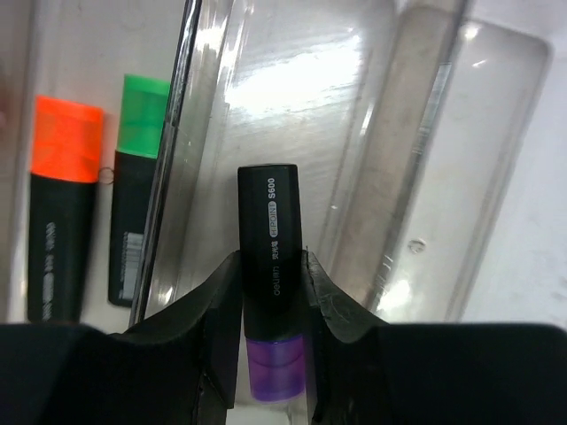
Can you tell how far pixel (286,223) is from the camera in cm? Tell me briefly.
The picture puts pixel (286,223) at a depth of 14.1 cm.
Tell me the distance between pixel (90,272) and pixel (249,90). Measure in cm. Tell me briefly.
The Euclidean distance from pixel (90,272) to pixel (249,90) measures 11.5 cm.
Report the depth value at pixel (90,272). Measure in cm. Tell me briefly.
Pixel (90,272) is at a depth of 16.7 cm.
What is the Euclidean distance between pixel (230,79) and pixel (309,123) in cm? Tell me briefly.
As the crow flies, pixel (230,79) to pixel (309,123) is 4.1 cm.
Depth of pixel (213,204) from the viewer in cm? Tell me briefly.
The distance between the lens and pixel (213,204) is 16.9 cm.
Estimate how far from the lens pixel (309,123) is. Measure in cm. Tell me briefly.
Pixel (309,123) lies at roughly 16.6 cm from the camera.
Camera-wise, pixel (423,279) or pixel (230,79), which is closer? Use a full sentence.
In the depth comparison of pixel (423,279) and pixel (230,79), the closer one is pixel (230,79).
